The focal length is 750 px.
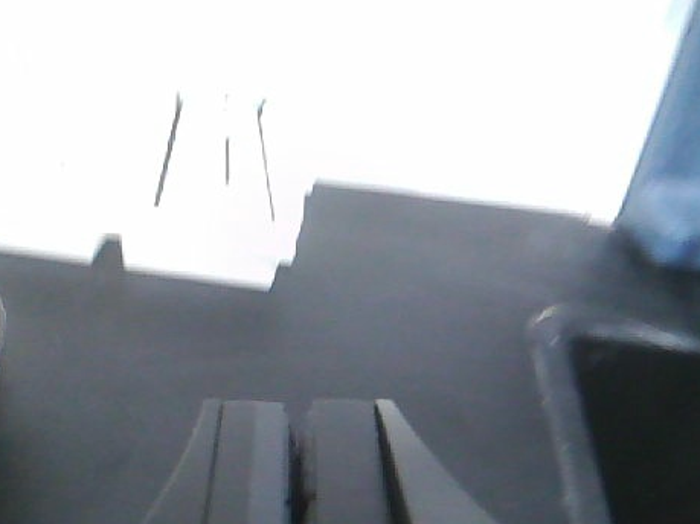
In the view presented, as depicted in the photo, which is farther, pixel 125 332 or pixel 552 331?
pixel 552 331

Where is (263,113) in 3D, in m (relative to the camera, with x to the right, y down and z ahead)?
(-0.075, -0.128, 0.644)

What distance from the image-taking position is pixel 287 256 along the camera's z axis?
66.3cm

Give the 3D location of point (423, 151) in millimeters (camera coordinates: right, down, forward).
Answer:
(76, -116, 800)

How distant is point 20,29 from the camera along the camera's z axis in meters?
0.756

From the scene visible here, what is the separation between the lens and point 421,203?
31.61 inches

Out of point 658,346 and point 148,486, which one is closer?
point 148,486

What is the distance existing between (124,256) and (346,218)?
227 millimetres

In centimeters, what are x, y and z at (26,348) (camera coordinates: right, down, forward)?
(-23.8, 6.4, 54.6)

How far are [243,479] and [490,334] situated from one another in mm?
546

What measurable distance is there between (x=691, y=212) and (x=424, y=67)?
0.932ft

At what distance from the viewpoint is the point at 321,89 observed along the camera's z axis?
76.8 centimetres

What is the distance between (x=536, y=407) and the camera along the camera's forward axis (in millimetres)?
557

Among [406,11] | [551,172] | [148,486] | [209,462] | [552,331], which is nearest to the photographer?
[209,462]

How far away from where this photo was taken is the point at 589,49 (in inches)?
28.92

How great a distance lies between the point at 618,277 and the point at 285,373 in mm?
340

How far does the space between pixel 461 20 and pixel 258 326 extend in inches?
14.05

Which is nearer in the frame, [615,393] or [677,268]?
[615,393]

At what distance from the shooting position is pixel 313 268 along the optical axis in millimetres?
676

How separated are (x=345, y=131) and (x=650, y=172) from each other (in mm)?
302

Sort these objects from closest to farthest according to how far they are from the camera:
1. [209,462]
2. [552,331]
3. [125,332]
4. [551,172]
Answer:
1. [209,462]
2. [125,332]
3. [552,331]
4. [551,172]

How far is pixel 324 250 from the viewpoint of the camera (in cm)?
70.5

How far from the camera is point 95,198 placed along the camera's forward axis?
598mm
